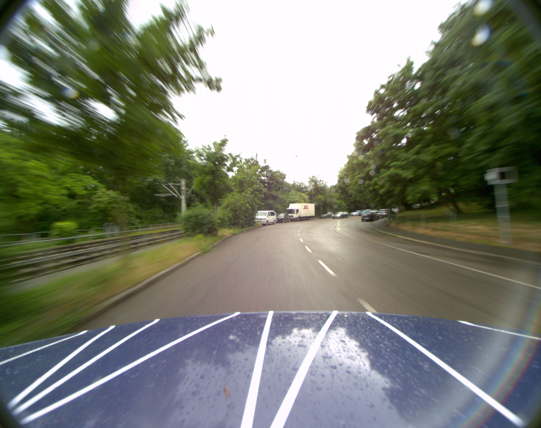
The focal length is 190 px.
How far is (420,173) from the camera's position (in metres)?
12.8

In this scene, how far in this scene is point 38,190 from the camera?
53.4ft

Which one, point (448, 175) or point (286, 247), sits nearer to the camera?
point (286, 247)

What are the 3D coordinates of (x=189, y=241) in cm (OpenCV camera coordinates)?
(-378, 116, 875)

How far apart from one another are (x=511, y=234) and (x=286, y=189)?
47.0 metres

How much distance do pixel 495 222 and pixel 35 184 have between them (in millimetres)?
35050

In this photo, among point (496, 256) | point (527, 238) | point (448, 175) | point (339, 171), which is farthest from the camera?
point (339, 171)

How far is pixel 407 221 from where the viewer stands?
1808cm

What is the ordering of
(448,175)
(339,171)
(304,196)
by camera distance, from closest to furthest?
(448,175), (304,196), (339,171)

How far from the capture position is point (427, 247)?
8.99 meters

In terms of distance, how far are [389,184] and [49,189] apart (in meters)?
29.9

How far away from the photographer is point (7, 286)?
2496 millimetres

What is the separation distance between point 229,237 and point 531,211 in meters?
18.9

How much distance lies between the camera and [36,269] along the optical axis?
3221 mm

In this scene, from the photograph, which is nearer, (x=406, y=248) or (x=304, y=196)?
(x=406, y=248)

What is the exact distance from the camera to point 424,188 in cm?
1221

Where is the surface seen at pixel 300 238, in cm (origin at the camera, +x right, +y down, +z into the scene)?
(190, 148, 1253)

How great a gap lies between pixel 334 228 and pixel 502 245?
12179 millimetres

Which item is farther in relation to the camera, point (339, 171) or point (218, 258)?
point (339, 171)

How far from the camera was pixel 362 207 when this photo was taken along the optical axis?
64004mm

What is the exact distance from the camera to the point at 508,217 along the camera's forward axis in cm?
1184

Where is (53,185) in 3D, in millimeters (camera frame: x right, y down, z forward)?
(-21791, -3028, 18957)

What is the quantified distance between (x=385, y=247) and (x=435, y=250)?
75.2 inches
